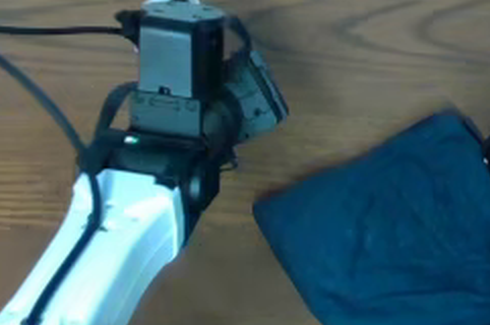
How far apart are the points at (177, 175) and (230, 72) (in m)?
0.193
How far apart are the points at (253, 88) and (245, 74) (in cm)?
1.3
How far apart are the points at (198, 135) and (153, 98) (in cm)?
3.9
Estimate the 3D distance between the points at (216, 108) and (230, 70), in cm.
5.5
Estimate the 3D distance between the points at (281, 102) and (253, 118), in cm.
3.0
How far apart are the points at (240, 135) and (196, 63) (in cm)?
13.8
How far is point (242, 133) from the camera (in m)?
0.777
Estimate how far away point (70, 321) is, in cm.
49.0
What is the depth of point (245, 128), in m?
0.775
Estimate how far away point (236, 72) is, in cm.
75.4
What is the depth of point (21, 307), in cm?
49.6
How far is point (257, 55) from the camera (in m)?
0.773
